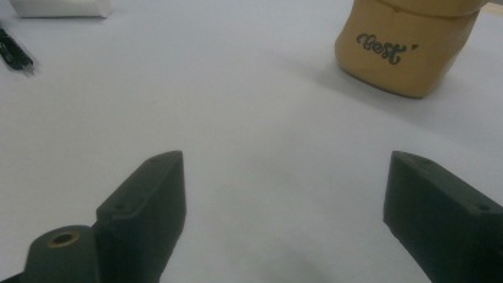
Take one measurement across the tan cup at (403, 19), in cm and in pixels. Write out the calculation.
Physical span ≈ 7.2 cm
Endpoints: (354, 1), (464, 42)
Apparent span = √((464 − 354)² + (42 − 1)²) = 117 px
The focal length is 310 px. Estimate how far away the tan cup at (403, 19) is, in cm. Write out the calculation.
Depth = focal length × physical span / apparent span = 310 × 7.2 / 117 = 19.1 cm
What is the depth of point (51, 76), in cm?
23.8
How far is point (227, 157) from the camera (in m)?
0.18
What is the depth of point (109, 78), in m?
0.24
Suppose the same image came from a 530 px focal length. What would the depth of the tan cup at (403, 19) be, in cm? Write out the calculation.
Depth = focal length × physical span / apparent span = 530 × 7.2 / 117 = 32.6 cm
